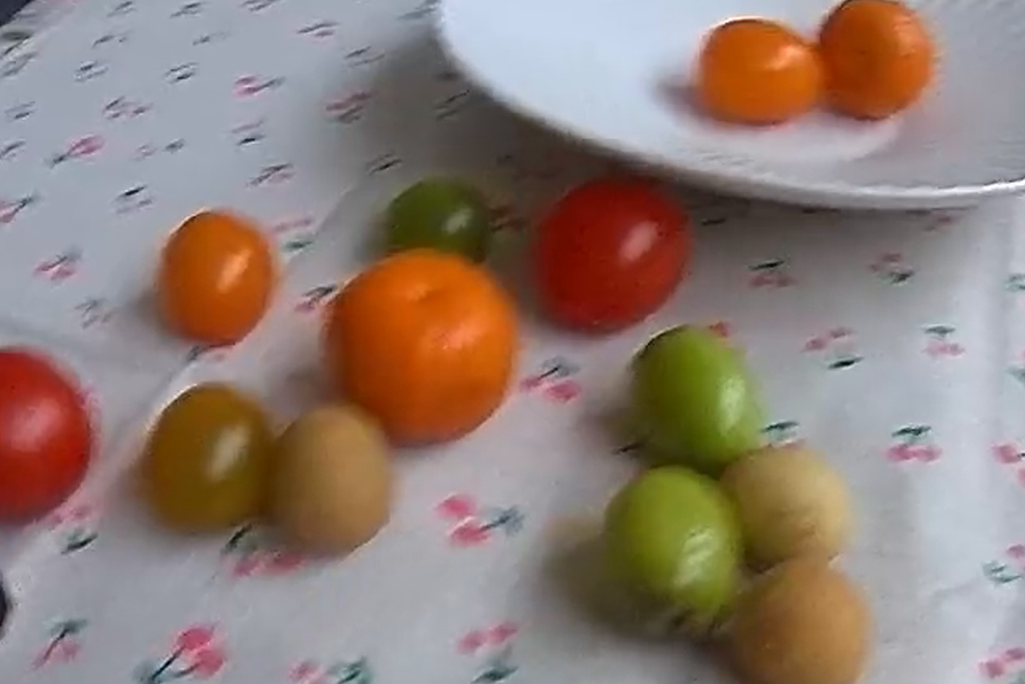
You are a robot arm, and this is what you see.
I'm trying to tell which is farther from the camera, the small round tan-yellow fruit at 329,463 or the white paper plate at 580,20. white paper plate
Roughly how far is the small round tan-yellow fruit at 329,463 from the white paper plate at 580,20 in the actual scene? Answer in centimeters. 19.8
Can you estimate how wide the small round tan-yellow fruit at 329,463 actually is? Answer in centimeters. 2.5
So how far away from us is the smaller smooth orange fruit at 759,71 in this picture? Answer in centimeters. 32.2
